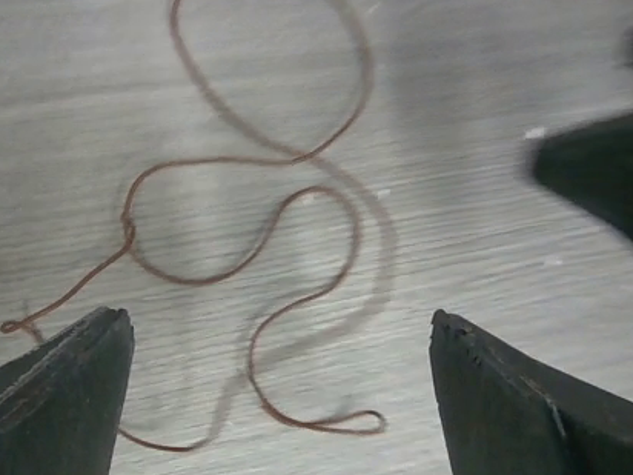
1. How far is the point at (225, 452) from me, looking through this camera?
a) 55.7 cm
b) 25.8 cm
b)
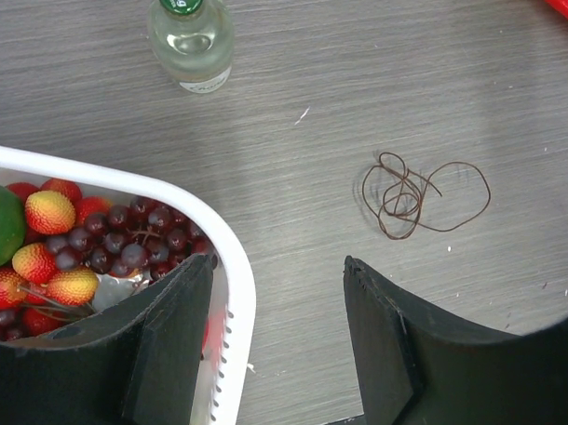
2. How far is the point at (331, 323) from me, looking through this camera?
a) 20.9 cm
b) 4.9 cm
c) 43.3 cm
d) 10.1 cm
c)
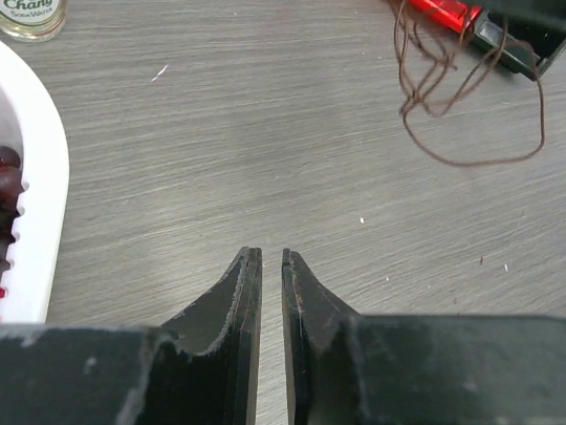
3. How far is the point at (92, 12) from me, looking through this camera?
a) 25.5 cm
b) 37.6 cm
b)
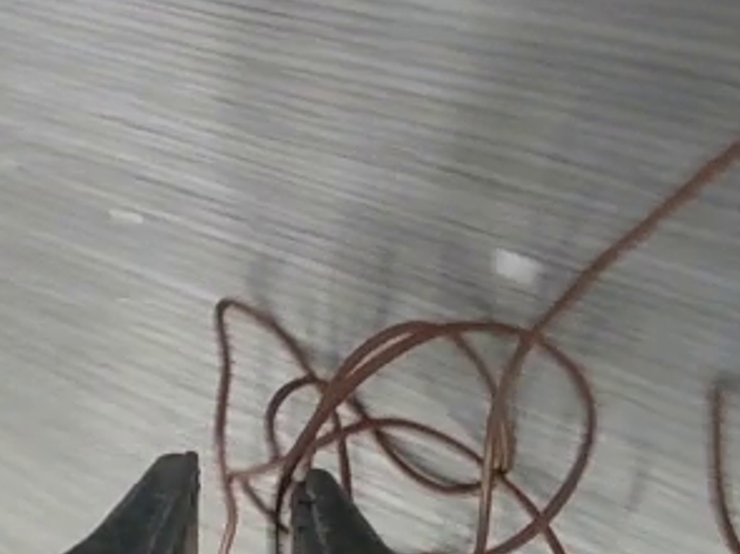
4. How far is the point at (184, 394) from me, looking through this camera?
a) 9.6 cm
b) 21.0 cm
b)
